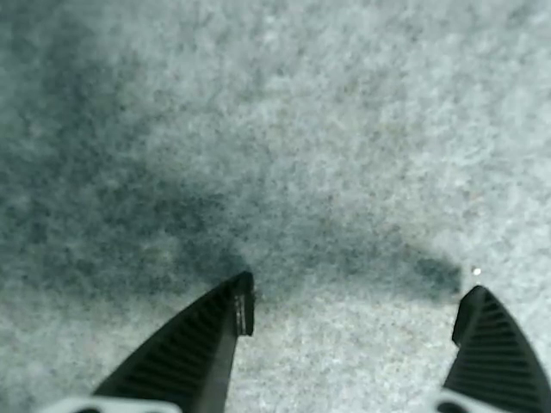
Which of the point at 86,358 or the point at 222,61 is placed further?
the point at 86,358

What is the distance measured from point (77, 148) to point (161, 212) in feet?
0.09

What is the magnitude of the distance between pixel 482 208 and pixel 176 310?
96mm

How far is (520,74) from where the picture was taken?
4.07 inches

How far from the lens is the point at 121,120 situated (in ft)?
0.34

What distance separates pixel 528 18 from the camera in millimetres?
100

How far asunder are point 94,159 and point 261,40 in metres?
0.06

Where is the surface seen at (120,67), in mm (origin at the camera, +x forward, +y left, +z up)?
(101, 43, 36)

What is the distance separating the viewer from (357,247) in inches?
4.56

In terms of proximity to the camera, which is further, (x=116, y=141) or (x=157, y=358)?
(x=116, y=141)

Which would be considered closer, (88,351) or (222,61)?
(222,61)

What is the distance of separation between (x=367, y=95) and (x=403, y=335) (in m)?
0.07

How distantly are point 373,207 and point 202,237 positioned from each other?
5.1cm

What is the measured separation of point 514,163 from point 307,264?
6.5 cm

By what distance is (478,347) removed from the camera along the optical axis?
3.54 inches

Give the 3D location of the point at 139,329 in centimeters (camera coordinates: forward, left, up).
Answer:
(12.1, 4.5, -3.8)

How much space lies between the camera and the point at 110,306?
0.12 m

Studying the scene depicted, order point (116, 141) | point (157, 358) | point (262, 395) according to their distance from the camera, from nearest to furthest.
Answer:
point (157, 358)
point (116, 141)
point (262, 395)

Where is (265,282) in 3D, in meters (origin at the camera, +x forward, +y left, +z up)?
(0.118, 0.006, -0.023)

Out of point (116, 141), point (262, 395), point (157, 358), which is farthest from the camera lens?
point (262, 395)

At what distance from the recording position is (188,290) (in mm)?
118

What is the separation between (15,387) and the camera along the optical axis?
12.5 centimetres

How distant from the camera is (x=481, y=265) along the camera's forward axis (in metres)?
0.12
